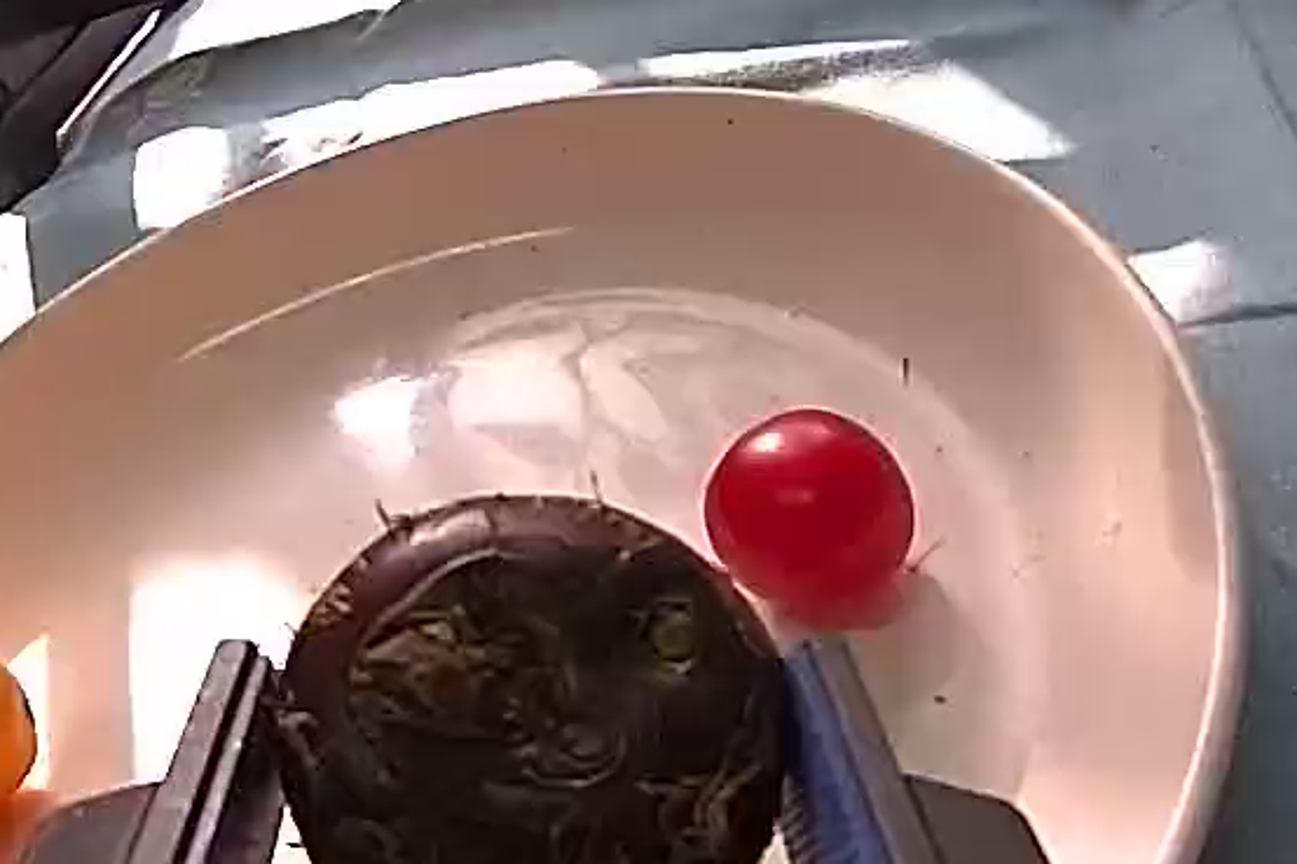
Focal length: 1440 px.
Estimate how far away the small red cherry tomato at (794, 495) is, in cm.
20.3
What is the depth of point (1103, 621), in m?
0.176
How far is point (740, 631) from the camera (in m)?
0.115
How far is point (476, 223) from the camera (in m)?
0.295
